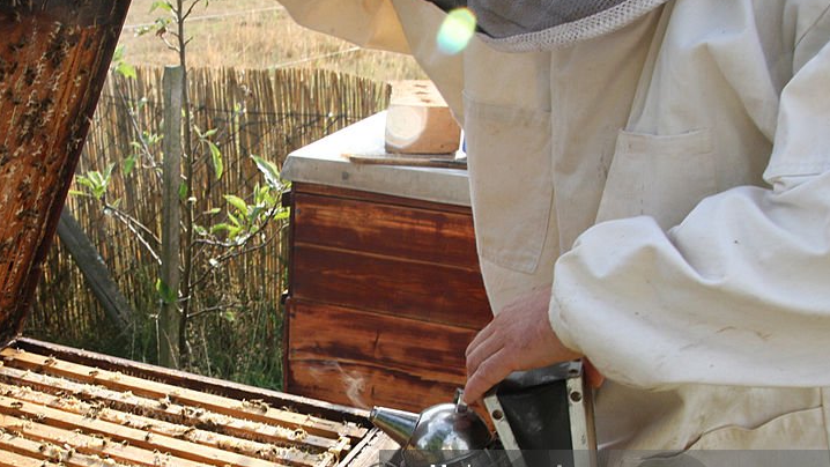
Prompt: Now determine: the fence post @ column 171, row 222 or the wooden hive box @ column 407, row 361, which is farther from the camera?
Response: The fence post.

Prompt: which is nearer, the point at column 148, row 175 or the point at column 490, row 368
Response: The point at column 490, row 368.

Prompt: Say the depth of the point at column 379, row 176. In m, please. Roughly is fine.
Response: 1.9 metres.

Prompt: please estimate depth for the point at column 408, row 239
In m, please. Roughly is fine.
Response: 1.9 metres.

